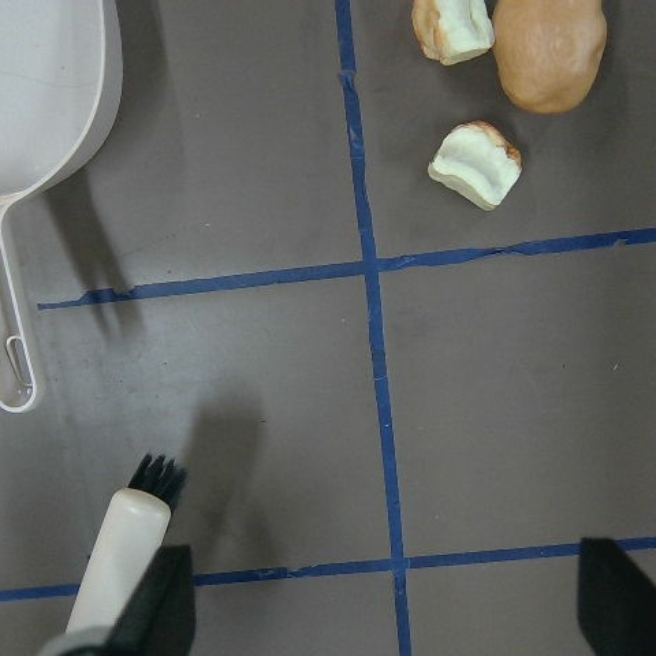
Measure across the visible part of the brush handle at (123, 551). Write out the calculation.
True size ≈ 9.6 cm
Edges: (96, 625), (146, 494)
Size in the image = sqrt((146 - 96)^2 + (625 - 494)^2) = 140 px
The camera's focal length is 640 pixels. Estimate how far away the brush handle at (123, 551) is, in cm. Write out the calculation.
Depth = focal length * true size / size in the image = 640 * 9.6 / 140 = 43.9 cm
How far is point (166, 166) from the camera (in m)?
0.451
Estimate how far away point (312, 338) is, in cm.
47.1
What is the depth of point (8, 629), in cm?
53.2
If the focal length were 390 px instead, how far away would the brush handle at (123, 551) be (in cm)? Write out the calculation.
Depth = focal length * true size / size in the image = 390 * 9.6 / 140 = 26.7 cm
